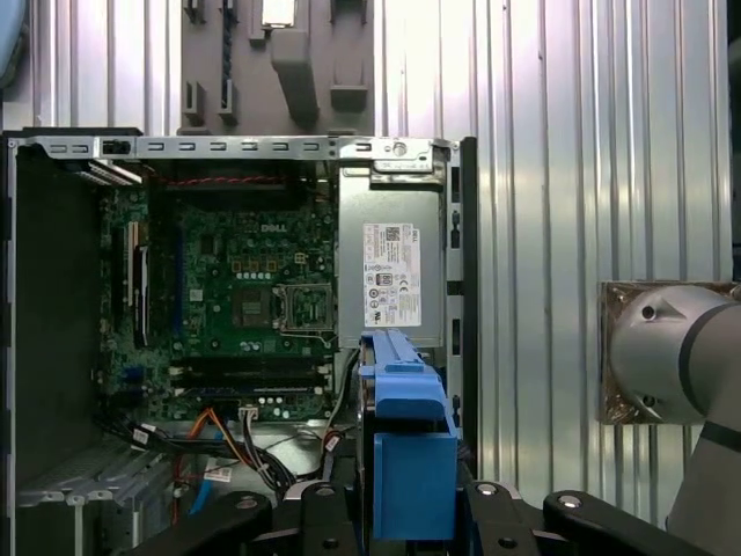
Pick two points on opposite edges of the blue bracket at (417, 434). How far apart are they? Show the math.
Real span ≈ 2.1 cm
Opposite edges: (374, 438), (456, 431)
Span in the image = √((456 − 374)² + (438 − 431)²) = 82 px
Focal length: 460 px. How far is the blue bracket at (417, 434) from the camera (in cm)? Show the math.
Depth = focal length × real span / span in the image = 460 × 2.1 / 82 = 11.8 cm
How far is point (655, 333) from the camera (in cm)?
45.6
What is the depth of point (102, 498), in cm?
33.4
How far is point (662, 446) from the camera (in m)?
0.519
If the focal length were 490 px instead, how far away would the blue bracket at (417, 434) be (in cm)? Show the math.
Depth = focal length × real span / span in the image = 490 × 2.1 / 82 = 12.5 cm
